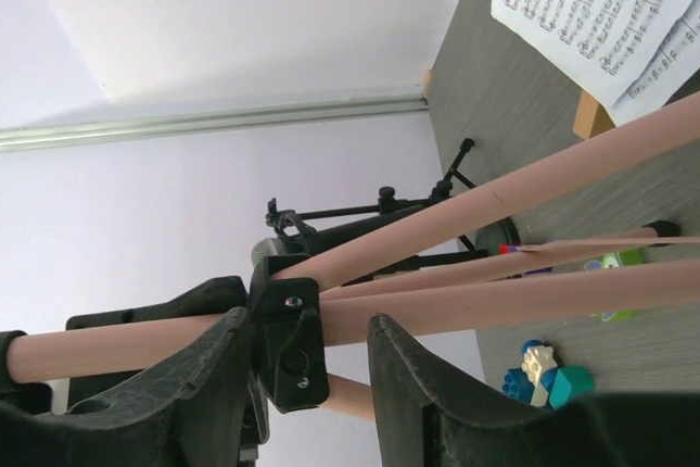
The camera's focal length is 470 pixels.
Q: Tool tip moves 4.9 in along its heading. Still short of the wooden block at (x=593, y=122) afterwards? True or false?
A: True
Q: In order to align with the wooden block at (x=593, y=122), should the arm translate left or right? Answer in a sentence.
A: In this image, the wooden block at (x=593, y=122) sits on the gripper's right.
